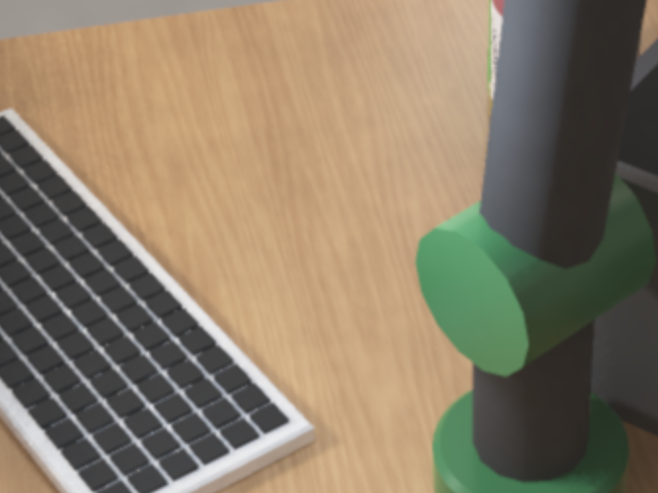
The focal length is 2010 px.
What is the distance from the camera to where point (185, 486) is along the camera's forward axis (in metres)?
1.073

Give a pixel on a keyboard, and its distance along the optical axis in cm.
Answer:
(67, 325), 116.8 cm

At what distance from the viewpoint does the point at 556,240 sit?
92.0 centimetres

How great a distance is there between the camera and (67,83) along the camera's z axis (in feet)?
4.503

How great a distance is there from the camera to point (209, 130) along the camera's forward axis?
4.352 feet

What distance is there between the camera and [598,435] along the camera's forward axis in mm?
1056
